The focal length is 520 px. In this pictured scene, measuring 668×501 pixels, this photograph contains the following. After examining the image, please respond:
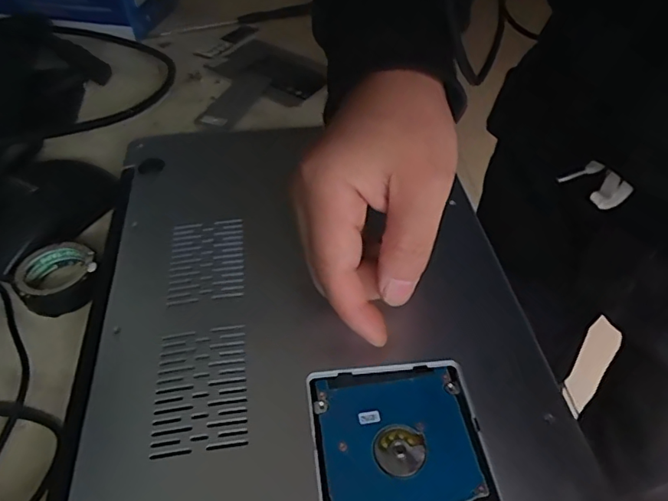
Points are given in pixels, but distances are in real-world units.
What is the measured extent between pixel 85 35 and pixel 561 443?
52.0 centimetres

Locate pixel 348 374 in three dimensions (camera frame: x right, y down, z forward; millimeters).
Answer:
(7, 59, 248)

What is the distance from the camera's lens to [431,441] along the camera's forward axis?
0.757 feet

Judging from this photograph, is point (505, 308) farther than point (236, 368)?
Yes

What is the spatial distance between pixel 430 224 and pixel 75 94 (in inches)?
13.78

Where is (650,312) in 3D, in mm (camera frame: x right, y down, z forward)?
(245, 48, 403)

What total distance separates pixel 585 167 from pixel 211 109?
31.1 cm

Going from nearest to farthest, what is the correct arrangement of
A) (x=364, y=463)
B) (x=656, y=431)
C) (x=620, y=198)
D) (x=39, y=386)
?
(x=364, y=463), (x=39, y=386), (x=620, y=198), (x=656, y=431)

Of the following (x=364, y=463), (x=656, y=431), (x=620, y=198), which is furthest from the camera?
(x=656, y=431)

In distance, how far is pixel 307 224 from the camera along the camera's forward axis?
0.235 metres

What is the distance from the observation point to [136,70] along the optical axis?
0.475 metres

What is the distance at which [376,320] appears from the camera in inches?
9.39

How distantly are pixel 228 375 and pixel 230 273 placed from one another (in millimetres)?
65

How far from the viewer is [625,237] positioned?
403mm

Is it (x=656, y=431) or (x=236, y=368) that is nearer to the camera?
(x=236, y=368)

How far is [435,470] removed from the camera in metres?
0.221

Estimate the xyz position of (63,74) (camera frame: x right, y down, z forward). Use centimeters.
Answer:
(-22.8, -14.9, 44.4)

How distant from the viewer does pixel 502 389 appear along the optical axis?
248 mm

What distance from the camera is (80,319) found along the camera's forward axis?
0.300 meters

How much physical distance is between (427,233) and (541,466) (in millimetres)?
111

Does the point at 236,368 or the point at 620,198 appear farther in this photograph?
the point at 620,198

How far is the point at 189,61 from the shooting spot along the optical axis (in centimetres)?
48.9

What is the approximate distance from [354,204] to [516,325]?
11.8 cm
